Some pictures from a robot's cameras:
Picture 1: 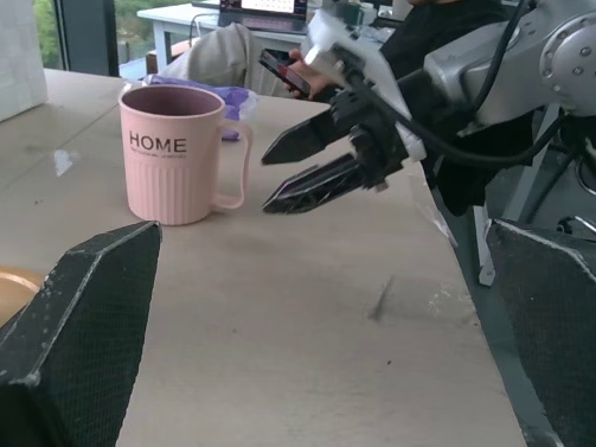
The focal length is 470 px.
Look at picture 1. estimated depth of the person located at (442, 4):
0.90 m
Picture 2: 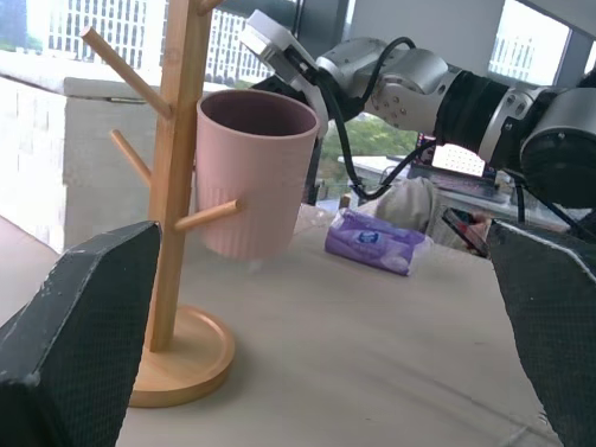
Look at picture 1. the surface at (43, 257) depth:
0.32 m
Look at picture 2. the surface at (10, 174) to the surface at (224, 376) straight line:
0.35 m
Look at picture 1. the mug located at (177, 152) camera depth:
0.35 m
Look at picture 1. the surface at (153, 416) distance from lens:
0.23 m
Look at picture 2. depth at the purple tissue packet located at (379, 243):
0.62 m
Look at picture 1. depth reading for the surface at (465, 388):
0.28 m
